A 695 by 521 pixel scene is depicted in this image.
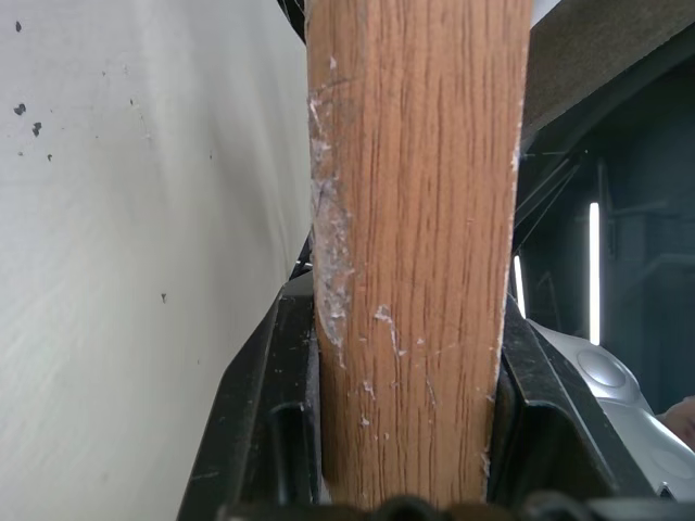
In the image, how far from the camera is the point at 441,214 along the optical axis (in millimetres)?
57

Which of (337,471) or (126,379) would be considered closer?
(337,471)

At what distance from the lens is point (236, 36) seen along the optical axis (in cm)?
25.9

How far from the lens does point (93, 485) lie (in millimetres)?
126

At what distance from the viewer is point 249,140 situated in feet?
0.903

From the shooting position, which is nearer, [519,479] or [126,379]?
[519,479]

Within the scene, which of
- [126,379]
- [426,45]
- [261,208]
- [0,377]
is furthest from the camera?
[261,208]

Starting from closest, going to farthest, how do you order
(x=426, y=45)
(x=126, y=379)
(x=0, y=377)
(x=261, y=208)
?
(x=426, y=45), (x=0, y=377), (x=126, y=379), (x=261, y=208)

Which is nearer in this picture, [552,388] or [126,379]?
[552,388]

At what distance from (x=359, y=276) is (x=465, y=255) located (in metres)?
0.014

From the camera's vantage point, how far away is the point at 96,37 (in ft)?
0.450

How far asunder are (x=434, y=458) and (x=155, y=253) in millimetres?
139

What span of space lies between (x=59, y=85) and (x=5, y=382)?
0.269 feet

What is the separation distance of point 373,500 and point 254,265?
22.5cm

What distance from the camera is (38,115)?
0.113 m

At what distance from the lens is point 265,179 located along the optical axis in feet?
1.007

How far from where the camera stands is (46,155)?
0.116 metres

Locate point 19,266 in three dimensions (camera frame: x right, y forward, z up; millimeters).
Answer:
(-82, 106, -1)

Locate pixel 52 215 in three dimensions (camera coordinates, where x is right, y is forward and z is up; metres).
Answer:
(-0.082, 0.117, 0.013)

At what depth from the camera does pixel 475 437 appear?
0.204 feet

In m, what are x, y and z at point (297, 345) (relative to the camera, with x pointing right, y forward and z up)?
(-0.008, 0.066, -0.013)

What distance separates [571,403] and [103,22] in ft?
0.563

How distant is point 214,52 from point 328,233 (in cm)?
21.0
